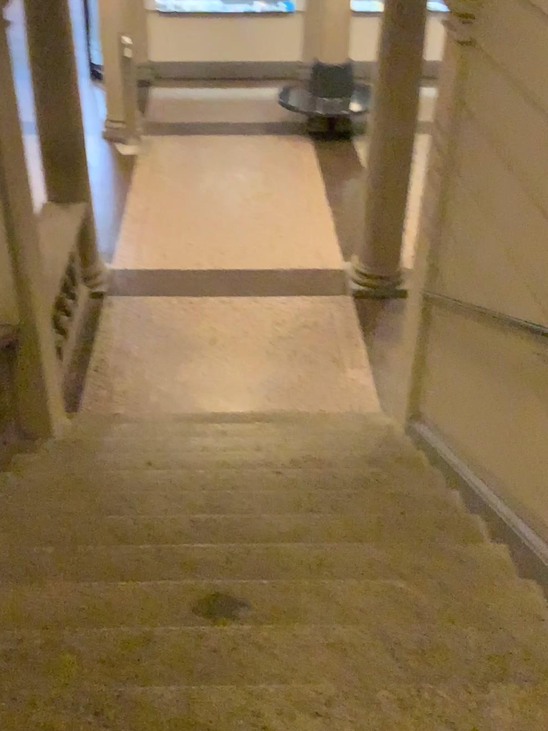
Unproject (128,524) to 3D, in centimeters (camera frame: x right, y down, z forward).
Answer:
(-64, 70, 388)

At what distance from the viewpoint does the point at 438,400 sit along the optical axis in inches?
188

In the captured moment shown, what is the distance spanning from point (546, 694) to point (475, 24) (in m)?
2.90

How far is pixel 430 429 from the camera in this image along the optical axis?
4.96m

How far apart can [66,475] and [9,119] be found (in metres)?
1.86

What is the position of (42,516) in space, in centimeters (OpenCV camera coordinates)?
(-105, 68, 397)

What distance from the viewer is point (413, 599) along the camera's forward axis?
311 centimetres

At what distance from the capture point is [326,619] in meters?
2.95

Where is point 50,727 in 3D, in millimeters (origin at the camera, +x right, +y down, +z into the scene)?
(-587, 949, 2309)

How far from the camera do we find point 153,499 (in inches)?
166

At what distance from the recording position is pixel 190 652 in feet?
8.84

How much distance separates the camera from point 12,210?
4.61 meters

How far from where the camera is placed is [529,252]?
3342 mm

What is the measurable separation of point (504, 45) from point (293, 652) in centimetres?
251

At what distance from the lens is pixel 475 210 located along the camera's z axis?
159 inches

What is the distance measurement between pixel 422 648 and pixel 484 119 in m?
2.32
